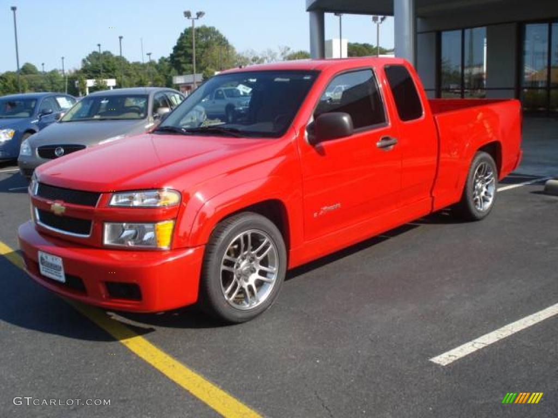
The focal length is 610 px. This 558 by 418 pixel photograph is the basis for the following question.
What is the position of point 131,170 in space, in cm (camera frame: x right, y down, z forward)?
(-98, -26, 405)

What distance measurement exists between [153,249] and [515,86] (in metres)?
19.3

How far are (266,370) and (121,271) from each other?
1.05 m

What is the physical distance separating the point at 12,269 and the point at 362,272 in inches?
125

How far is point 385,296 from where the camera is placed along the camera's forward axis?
4676 mm

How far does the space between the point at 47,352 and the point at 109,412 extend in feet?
3.09

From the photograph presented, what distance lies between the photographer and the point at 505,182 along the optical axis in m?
9.16

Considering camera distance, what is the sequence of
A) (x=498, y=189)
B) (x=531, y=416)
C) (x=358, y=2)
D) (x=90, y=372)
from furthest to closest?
(x=358, y=2) → (x=498, y=189) → (x=90, y=372) → (x=531, y=416)

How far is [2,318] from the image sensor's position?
14.7 ft

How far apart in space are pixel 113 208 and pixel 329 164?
1.71 meters

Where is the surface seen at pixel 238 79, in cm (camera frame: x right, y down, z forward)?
(-36, -116, 545)

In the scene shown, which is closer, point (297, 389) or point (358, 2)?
point (297, 389)

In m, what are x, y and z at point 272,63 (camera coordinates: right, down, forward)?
(-0.06, -1.30, 5.47)

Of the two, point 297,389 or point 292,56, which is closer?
point 297,389

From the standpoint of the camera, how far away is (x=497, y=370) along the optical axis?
3463mm

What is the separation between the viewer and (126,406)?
3219 millimetres

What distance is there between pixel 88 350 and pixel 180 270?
81 centimetres

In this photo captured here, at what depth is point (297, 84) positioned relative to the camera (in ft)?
16.2

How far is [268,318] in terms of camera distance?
14.3 feet

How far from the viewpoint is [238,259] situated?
418 cm

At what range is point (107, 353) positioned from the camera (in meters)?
3.85

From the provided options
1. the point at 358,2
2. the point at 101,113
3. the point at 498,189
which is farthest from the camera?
the point at 358,2

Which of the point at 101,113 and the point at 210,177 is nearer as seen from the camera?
the point at 210,177
